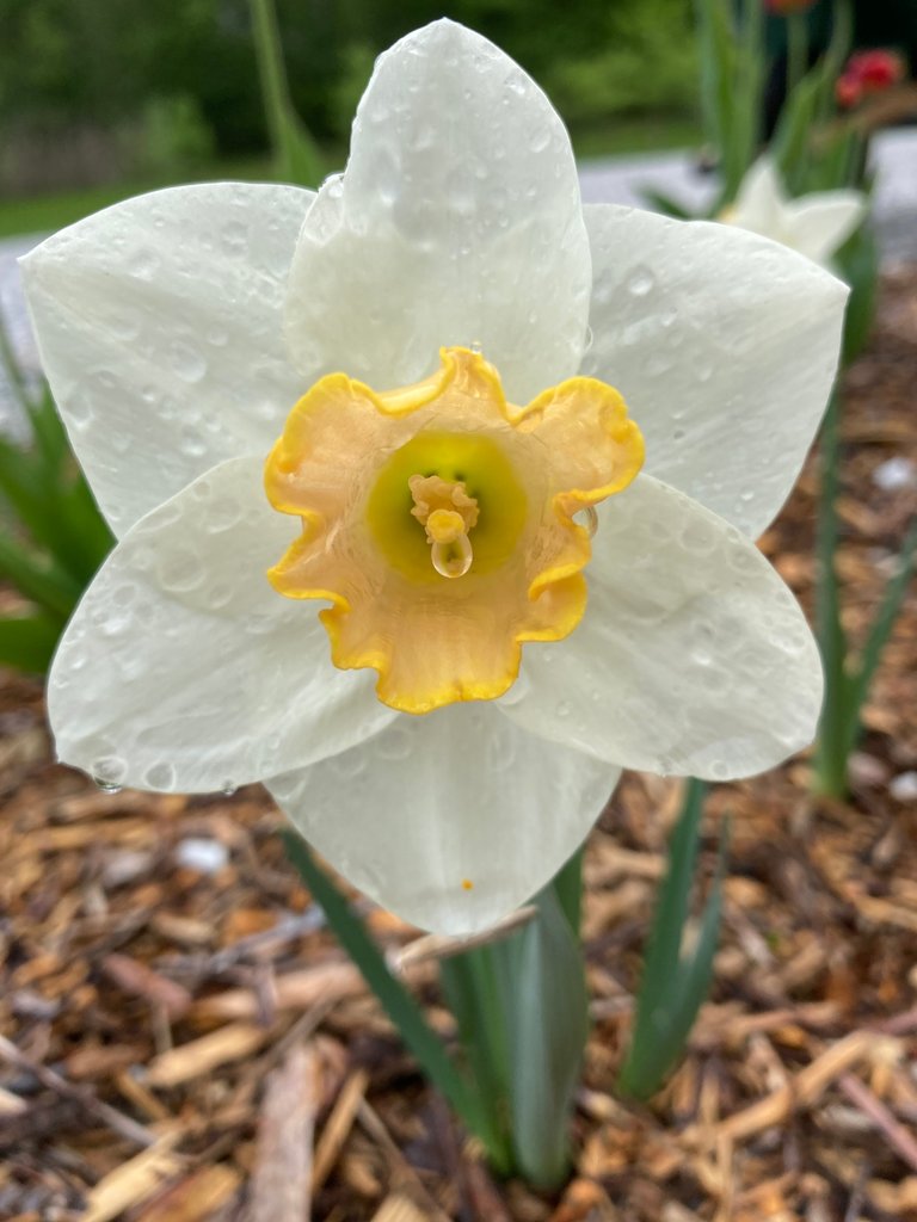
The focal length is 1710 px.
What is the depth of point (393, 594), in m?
0.206
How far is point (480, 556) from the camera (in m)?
0.211
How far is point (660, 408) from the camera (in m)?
0.195
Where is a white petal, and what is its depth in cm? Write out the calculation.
Location: (445, 226)
Endpoints: (419, 376), (478, 36)
Apparent size = √((478 - 419)² + (376 - 36)²) = 345 px
Real size ≈ 3.9 cm
Depth = focal length · real size / apparent size = 1710 · 3.9 / 345 = 19.3 cm
